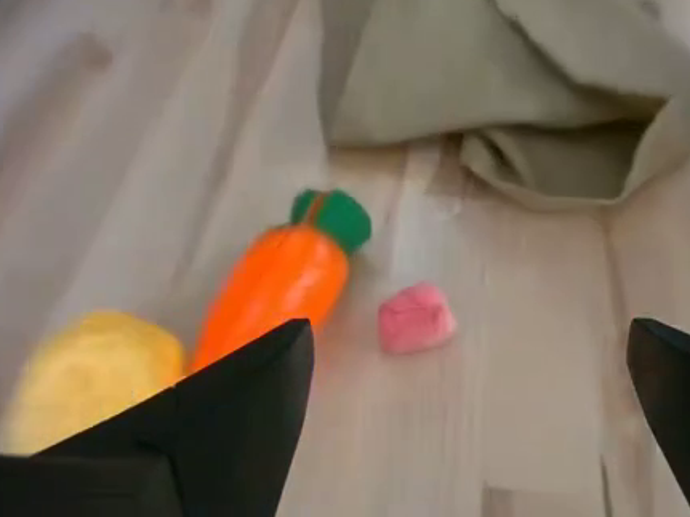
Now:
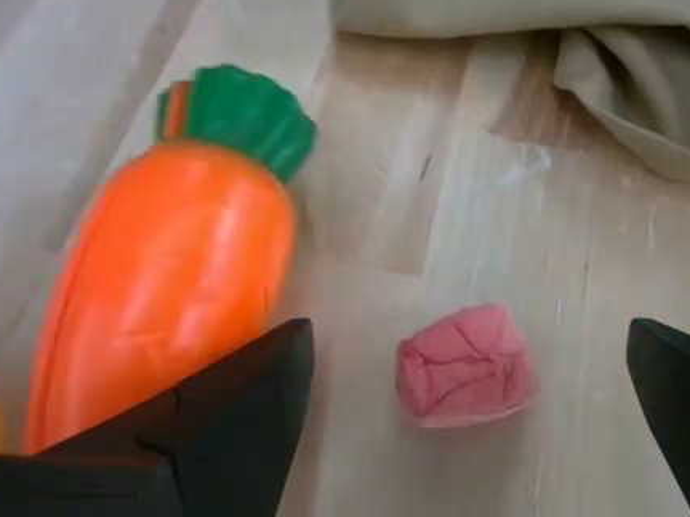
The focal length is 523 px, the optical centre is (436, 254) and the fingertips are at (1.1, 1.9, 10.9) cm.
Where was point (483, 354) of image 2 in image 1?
[422, 306]
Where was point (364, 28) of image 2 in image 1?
[345, 143]
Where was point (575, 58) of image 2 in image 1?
[471, 148]
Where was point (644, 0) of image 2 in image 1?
[504, 112]
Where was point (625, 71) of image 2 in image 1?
[500, 152]
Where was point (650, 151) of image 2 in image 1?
[519, 196]
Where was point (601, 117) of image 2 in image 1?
[488, 180]
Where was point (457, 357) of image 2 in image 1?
[409, 309]
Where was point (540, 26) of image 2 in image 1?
[447, 132]
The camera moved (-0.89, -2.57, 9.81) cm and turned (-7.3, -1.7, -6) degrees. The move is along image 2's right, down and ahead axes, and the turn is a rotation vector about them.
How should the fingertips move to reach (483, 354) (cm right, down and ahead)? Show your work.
In image 1: (422, 306)
Lens distortion: small
Without the rotation = (422, 306) rotated by (7.3, 1.7, 6) degrees = (436, 238)
Shift in y = 238 - 354 = -116 px
Pixels from centre = 238 - 254 = -16 px
Depth = (focal length * move down - pixels from centre * move ahead) / shift = (523 * (-2.57) - (-16) * 9.81) / (-116) = (-1344.11 - (-156.96)) / (-116) = -1187.15 / (-116) = 10.2 cm
Right of the camera = (x - centre x) * depth / focal length = (483 - 436) * 10.2 / 523 = 0.9 cm
Down from the camera = (y - centre y) * depth / focal length = (354 - 254) * 10.2 / 523 = 2.0 cm
Offset = (right, down, depth) - fingertips = (0.9, 2.0, 10.2) - (1.1, 1.9, 10.9) = (-0.2, 0.1, -0.7) cm
Between the fingers? yes
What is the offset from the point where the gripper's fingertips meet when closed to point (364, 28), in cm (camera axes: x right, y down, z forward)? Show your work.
In image 1: (345, 143)
Lens distortion: small
Without the rotation = (345, 143) rotated by (7.3, 1.7, 6) degrees = (374, 63)
Shift in y = 63 - 28 = 35 px
Pixels from centre = 63 - 254 = -191 px
Depth = (focal length * move down - pixels from centre * move ahead) / shift = (523 * (-2.57) - (-191) * 9.81) / 35 = (-1344.11 - (-1873.71)) / 35 = 529.6 / 35 = 15.1 cm
Right of the camera = (x - centre x) * depth / focal length = (364 - 436) * 15.1 / 523 = -2.1 cm
Down from the camera = (y - centre y) * depth / focal length = (28 - 254) * 15.1 / 523 = -6.5 cm
Offset = (right, down, depth) - fingertips = (-2.1, -6.5, 15.1) - (1.1, 1.9, 10.9) = (-3.2, -8.4, 4.2) cm
Between the fingers? no
